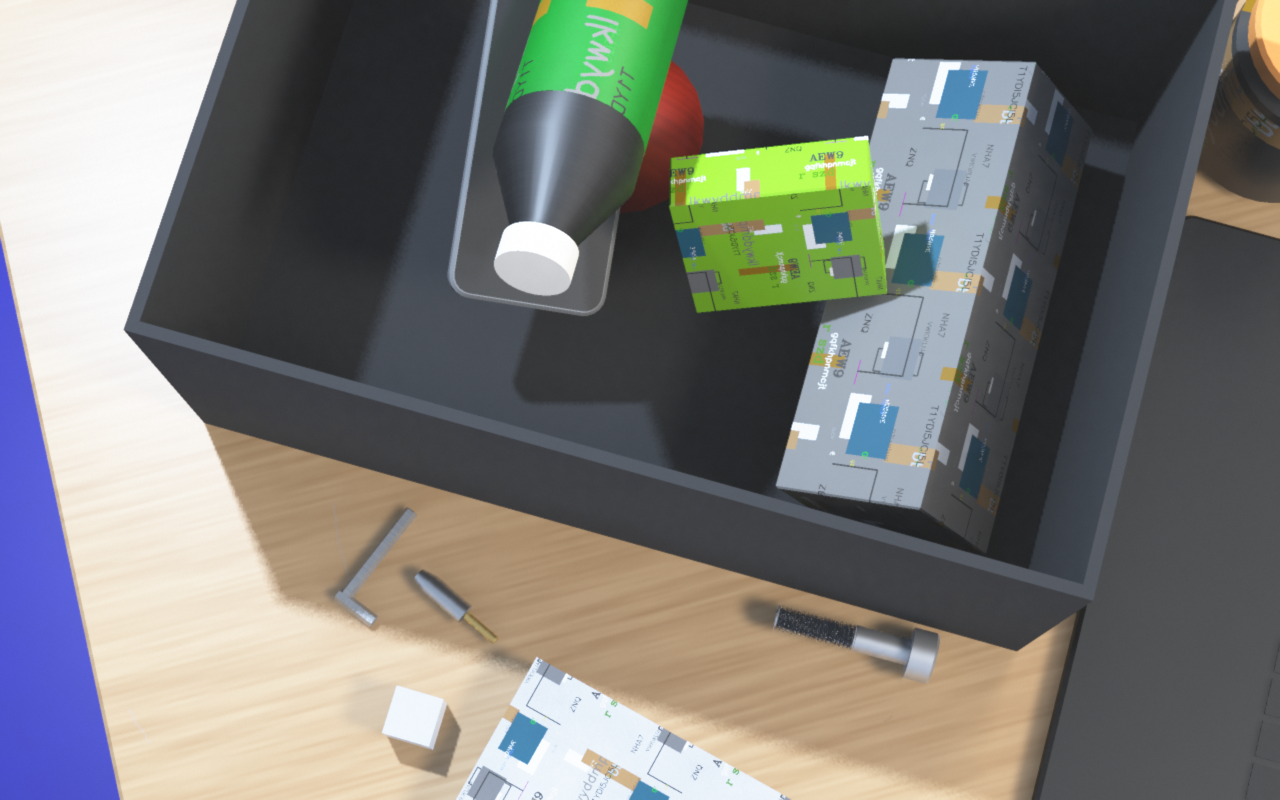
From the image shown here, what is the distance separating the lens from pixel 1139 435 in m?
1.025

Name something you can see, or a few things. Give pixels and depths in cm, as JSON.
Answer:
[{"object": "hex key", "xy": [369, 567], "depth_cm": 101.7}, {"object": "plug", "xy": [450, 602], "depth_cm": 100.9}]

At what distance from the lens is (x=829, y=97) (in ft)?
3.508

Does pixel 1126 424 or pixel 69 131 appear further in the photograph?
pixel 69 131

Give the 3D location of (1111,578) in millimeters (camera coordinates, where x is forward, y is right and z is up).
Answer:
(1011, 209, -79)

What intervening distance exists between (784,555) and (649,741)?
0.108m

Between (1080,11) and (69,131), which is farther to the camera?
(69,131)

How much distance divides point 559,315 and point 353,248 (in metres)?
0.100

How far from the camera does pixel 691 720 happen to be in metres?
1.008

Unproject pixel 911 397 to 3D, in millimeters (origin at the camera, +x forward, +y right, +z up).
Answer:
(950, 113, 1)

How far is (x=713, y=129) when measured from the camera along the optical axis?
1.066m

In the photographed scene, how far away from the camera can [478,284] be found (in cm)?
96.8

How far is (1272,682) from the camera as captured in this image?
1.001 metres

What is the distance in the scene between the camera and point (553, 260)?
85.6 centimetres

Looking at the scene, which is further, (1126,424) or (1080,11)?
(1080,11)

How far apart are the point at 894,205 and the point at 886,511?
0.442 feet

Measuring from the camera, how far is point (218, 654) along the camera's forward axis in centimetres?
101.4

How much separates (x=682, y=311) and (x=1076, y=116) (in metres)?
0.197
